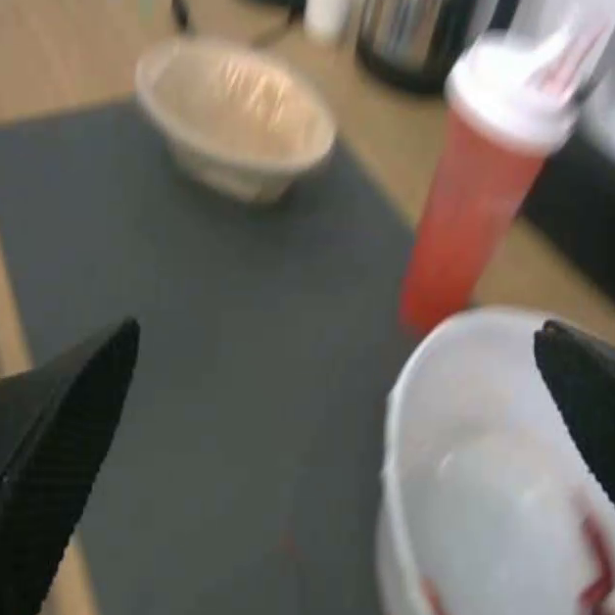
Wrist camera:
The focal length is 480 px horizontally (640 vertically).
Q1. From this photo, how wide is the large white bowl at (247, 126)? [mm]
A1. Looks like 144 mm.

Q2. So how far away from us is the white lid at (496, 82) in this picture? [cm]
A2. It's roughly 32.3 cm from the lens.

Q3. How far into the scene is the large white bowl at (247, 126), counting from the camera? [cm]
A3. Roughly 53.6 cm from the viewpoint.

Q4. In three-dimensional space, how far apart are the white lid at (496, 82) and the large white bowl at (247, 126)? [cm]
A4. About 28.9 cm, straight-line.

